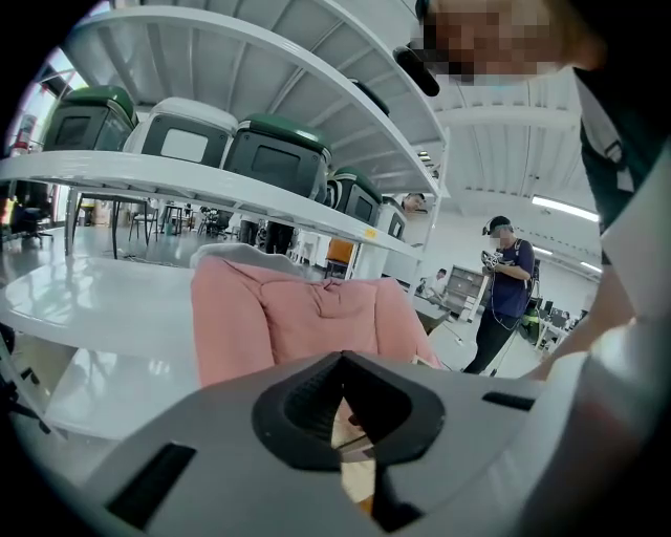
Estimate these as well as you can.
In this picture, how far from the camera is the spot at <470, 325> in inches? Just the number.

111

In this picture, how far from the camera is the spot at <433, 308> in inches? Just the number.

47

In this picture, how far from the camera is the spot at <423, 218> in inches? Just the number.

156

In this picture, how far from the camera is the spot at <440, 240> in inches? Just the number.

145

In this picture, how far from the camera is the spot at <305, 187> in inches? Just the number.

16

